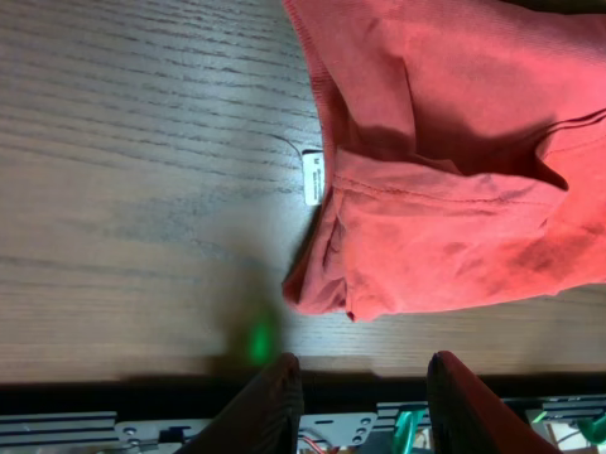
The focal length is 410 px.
Left/right offset of the white tag with respect to the end effector (cm)?

For the white tag: 2.4 cm to the left.

Where's the T-shirt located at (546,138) relative to you, gripper frame, all three ways (cm)?

8.5 cm to the right, 2.6 cm up and 11.8 cm forward in the gripper frame.

How far to go forward till I'm level with the white tag (cm)?

12.3 cm ahead.

